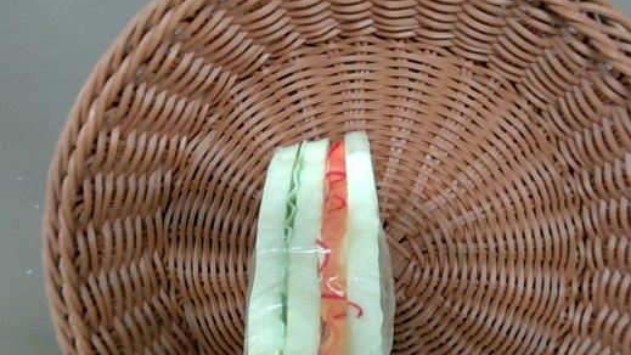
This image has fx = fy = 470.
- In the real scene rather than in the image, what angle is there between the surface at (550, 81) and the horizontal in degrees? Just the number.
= 68
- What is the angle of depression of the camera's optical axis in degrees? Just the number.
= 82
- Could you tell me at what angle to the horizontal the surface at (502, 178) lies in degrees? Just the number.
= 10
